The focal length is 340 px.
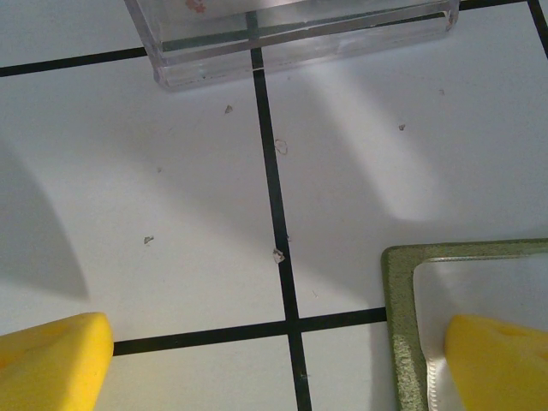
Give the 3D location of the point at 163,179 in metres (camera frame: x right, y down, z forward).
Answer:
(-0.035, -0.009, 0.111)

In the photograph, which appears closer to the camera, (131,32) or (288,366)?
(288,366)

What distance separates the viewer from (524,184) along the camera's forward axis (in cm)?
10.5

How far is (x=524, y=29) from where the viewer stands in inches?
4.59

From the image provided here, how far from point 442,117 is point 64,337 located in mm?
124

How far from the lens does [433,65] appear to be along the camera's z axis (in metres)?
0.115

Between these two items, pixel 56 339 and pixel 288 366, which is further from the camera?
pixel 288 366

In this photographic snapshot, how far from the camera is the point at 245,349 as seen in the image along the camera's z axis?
0.323 ft

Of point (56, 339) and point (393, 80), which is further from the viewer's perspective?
point (393, 80)

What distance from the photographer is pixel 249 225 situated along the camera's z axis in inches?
4.18

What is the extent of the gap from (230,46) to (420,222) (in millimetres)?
87

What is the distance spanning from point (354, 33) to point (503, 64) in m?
0.051

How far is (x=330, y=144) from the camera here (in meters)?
0.111

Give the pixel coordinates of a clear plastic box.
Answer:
(300, 34)

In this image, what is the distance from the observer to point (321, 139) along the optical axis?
4.38 inches

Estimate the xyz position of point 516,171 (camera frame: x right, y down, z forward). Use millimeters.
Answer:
(77, -11, 106)

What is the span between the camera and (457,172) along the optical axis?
4.20 inches

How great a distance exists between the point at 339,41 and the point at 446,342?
0.102 meters
